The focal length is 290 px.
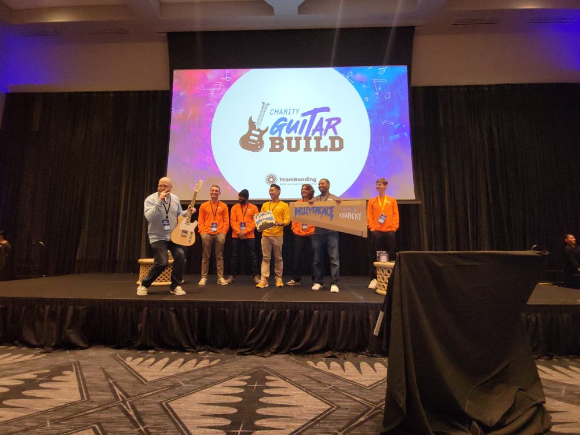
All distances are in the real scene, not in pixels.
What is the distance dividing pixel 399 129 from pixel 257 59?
311 cm

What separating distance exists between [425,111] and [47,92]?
853 cm

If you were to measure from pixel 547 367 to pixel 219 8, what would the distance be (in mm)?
7048

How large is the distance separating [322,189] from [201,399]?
2553 mm

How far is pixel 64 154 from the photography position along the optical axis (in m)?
6.64

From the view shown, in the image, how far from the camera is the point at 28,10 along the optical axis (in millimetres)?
5981

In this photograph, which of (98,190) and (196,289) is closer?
(196,289)

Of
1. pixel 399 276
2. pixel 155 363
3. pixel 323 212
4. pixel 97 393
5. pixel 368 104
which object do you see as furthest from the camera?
pixel 368 104

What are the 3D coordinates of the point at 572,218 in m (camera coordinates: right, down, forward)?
(5.72, 0.02, 5.93)

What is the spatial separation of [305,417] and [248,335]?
1.29 m

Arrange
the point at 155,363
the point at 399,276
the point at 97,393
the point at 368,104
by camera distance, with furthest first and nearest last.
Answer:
1. the point at 368,104
2. the point at 155,363
3. the point at 97,393
4. the point at 399,276

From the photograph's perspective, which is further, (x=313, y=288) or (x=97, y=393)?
(x=313, y=288)

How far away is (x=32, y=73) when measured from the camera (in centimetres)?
677

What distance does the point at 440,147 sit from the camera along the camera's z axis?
610cm

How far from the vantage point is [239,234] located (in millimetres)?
4319

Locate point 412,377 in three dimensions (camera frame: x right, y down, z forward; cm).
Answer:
(55, 72, 132)

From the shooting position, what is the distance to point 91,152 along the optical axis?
6.58 meters

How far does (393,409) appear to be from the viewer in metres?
1.34

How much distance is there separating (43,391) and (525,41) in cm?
903

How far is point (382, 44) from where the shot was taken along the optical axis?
5.75m

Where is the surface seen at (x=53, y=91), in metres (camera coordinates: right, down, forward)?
(-5.50, -2.93, 6.86)

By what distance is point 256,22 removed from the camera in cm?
571

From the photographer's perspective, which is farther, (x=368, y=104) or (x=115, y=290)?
(x=368, y=104)
